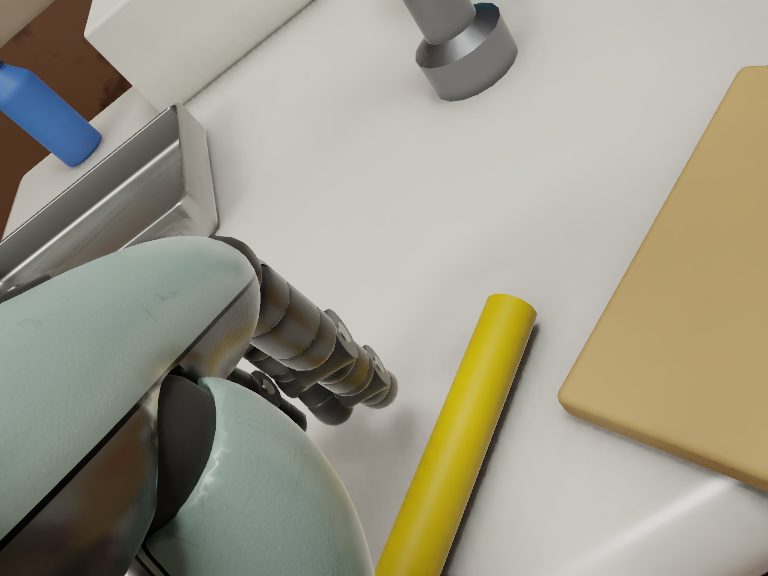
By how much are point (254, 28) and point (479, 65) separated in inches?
11.30

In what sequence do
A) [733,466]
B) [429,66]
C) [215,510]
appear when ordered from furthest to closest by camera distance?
1. [429,66]
2. [733,466]
3. [215,510]

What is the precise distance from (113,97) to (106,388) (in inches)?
38.08

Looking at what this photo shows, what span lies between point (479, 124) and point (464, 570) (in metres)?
0.205

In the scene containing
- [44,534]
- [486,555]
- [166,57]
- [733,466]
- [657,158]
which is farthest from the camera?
[166,57]

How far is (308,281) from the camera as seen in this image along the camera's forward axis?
319 mm

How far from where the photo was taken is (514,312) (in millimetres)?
219

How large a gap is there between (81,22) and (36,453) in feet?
3.123

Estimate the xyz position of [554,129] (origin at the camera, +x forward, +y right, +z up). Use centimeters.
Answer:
(28.7, 7.3, 6.8)

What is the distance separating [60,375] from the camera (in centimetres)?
7.3

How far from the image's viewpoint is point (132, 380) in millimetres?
80

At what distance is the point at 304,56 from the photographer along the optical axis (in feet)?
1.604

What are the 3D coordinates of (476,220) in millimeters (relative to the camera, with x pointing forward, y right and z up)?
(280, 39, 28)

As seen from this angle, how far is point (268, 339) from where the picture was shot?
15.4 cm

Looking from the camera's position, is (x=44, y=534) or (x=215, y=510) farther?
(x=215, y=510)

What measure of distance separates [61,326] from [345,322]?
209 millimetres

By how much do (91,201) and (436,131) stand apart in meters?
0.313

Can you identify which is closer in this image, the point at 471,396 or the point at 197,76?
the point at 471,396

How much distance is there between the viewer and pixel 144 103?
63.7cm

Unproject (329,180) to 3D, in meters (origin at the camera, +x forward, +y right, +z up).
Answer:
(0.365, -0.030, 0.059)

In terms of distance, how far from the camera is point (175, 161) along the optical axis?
494 mm

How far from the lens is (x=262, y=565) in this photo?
8.6cm

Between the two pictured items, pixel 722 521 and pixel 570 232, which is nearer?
pixel 722 521
